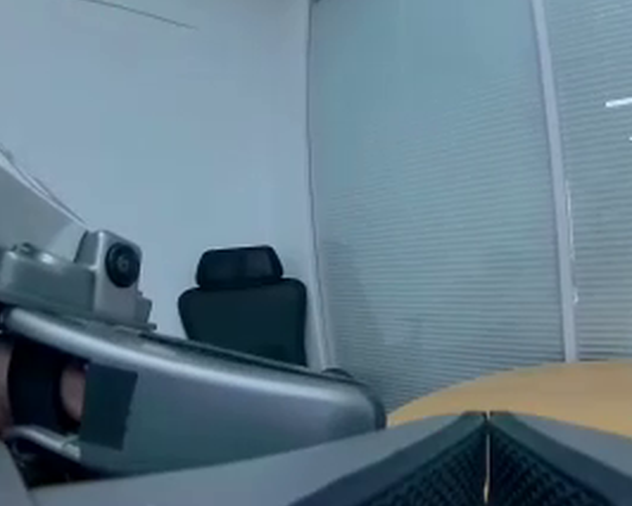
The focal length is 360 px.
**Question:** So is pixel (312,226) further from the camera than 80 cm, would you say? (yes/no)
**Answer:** Yes

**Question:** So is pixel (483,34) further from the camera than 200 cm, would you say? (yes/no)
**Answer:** No

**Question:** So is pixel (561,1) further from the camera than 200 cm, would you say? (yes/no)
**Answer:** No

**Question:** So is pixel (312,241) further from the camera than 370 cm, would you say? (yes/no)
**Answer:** No

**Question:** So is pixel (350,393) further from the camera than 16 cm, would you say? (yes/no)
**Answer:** No

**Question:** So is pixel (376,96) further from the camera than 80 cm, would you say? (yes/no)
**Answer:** Yes

